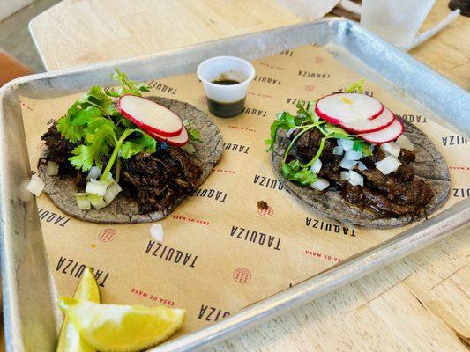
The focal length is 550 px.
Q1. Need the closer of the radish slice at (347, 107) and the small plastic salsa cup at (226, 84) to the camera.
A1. The radish slice.

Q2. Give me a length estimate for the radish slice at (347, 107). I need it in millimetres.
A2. Around 43mm.

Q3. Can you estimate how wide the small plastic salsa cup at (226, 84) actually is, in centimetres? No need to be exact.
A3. Around 4cm.

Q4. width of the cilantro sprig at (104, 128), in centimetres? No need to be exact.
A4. Around 6cm.

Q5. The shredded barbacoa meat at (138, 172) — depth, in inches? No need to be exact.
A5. Around 13in.

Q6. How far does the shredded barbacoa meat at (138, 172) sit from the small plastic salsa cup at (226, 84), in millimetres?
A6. Around 108mm.

